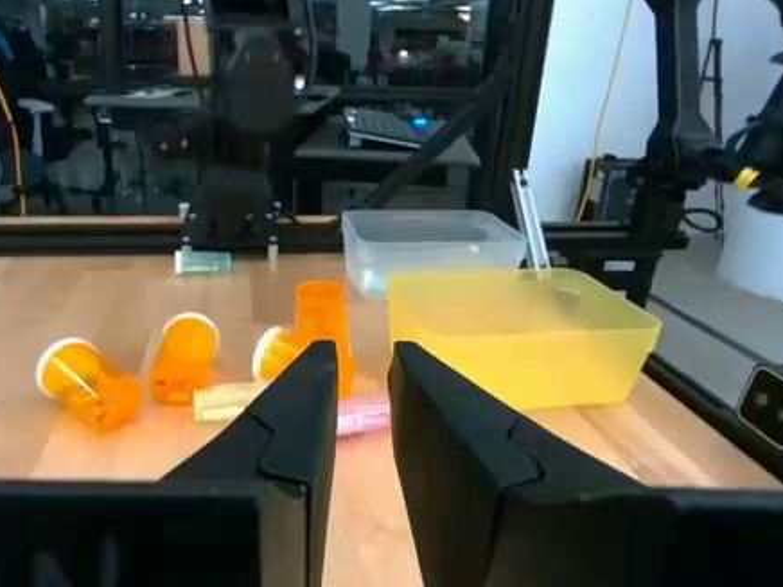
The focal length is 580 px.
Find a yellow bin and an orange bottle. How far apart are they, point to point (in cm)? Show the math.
Yellow bin: at (541, 334), depth ~ 40.5 cm
Orange bottle: at (97, 392), depth ~ 39.3 cm
Difference across the image ~ 30.8 cm
Depth difference = 40.5 - 39.3 = 1.2 cm
Total distance = sqrt(difference across the image**2 + depth difference**2) = sqrt(30.8**2 + 1.2**2) = 30.8 cm
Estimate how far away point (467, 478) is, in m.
0.065
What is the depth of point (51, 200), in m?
3.144
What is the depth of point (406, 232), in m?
0.698
